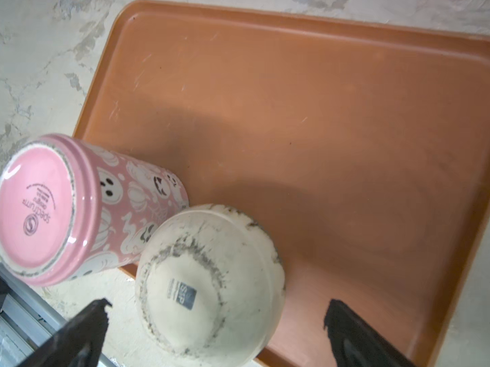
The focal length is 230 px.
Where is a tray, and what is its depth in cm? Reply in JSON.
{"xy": [348, 129], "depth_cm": 18.8}
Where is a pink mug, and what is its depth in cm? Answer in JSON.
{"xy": [82, 201], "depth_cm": 12.1}
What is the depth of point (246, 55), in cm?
22.6
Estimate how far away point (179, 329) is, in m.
0.122
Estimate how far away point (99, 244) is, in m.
0.131
